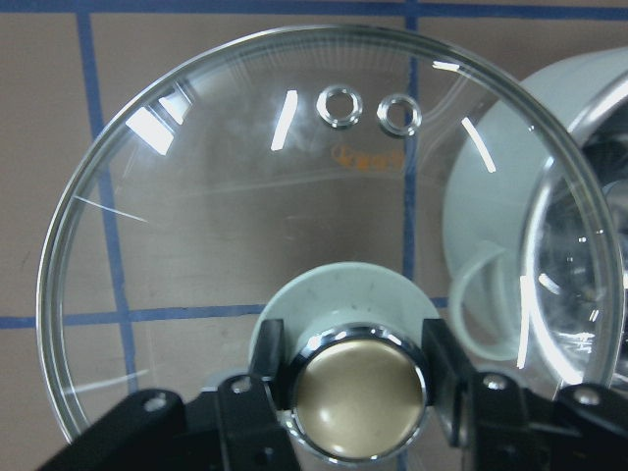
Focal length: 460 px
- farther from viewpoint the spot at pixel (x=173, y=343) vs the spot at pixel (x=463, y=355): spot at pixel (x=173, y=343)
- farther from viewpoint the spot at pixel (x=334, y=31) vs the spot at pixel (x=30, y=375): spot at pixel (x=30, y=375)
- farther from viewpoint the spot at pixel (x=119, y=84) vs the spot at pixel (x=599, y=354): spot at pixel (x=119, y=84)
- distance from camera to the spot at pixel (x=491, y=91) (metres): 0.191
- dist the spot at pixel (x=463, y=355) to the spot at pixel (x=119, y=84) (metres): 0.323
